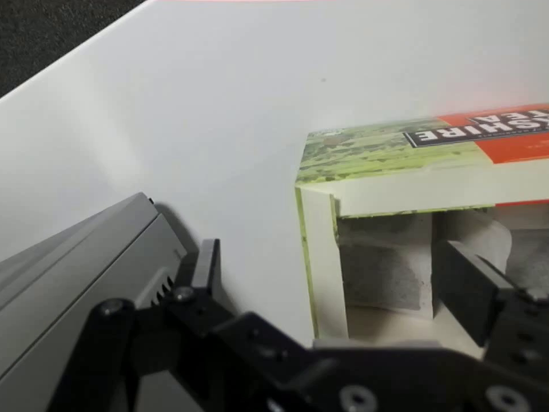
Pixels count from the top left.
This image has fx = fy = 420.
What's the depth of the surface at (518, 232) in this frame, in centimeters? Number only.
26.2

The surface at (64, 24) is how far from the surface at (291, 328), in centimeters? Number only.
117.1

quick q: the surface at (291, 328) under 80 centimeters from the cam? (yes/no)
Yes

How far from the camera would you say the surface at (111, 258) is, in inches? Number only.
10.6

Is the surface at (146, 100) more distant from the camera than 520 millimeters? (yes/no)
No

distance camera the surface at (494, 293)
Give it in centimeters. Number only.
13.0

